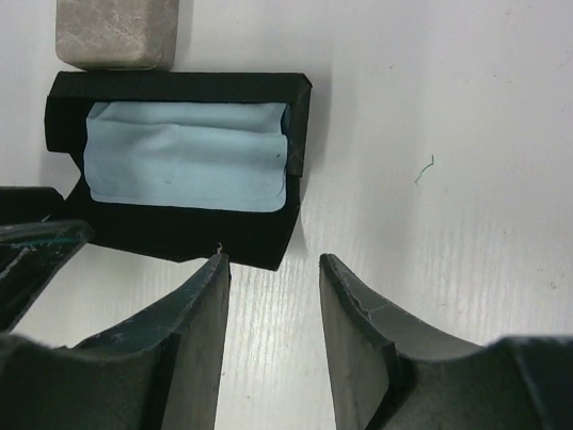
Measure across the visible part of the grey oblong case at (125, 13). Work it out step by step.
True size ≈ 7.2 cm
Edges: (57, 13), (178, 13)
Size in the image = 178 − 57 = 121 px
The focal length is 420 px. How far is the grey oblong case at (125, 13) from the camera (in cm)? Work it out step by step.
Depth = focal length × true size / size in the image = 420 × 7.2 / 121 = 25.0 cm
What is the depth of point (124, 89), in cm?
23.9
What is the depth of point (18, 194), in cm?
24.9
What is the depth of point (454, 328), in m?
0.22
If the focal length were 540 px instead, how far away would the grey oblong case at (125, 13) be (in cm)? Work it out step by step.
Depth = focal length × true size / size in the image = 540 × 7.2 / 121 = 32.1 cm
